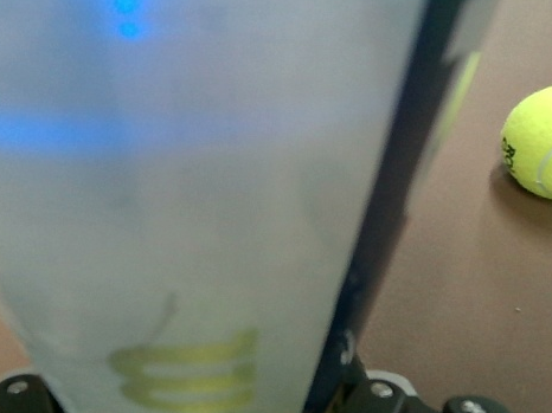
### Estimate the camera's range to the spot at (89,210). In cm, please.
7.1cm

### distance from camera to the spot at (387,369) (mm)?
217mm

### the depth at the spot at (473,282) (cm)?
25.3cm

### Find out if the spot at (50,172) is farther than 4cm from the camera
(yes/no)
yes

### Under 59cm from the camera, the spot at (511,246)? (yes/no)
yes

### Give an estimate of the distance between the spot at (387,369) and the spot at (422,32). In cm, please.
15.1cm

